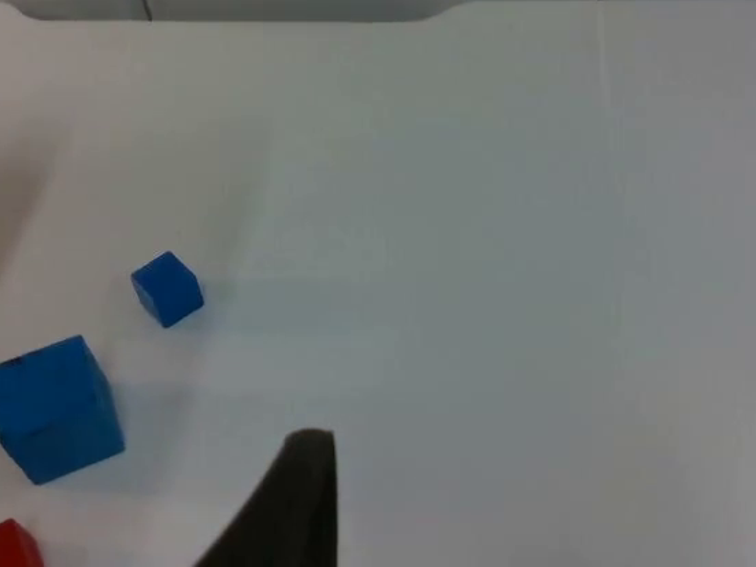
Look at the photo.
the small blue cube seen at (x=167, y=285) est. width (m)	0.038
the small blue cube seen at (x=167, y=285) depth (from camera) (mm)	502
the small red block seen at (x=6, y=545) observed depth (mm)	402
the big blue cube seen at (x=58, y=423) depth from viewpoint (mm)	424
